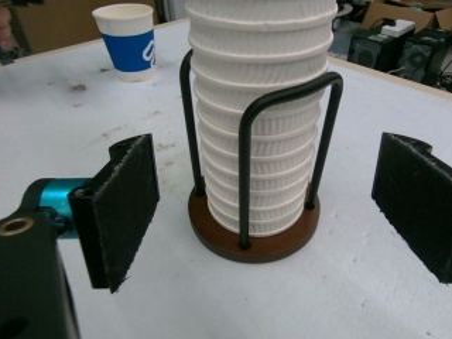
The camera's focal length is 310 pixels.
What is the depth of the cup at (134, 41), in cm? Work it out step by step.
Actual size ≈ 6.6 cm
Edge pixels: (105, 43), (154, 41)
Size in pixels = sqrt((154 - 105)^2 + (43 - 41)^2) = 49 px
Distance = focal length * actual size / size in pixels = 310 * 6.6 / 49 = 41.8 cm
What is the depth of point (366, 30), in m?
1.583
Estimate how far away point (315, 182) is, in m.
0.226
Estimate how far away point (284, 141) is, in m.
0.173
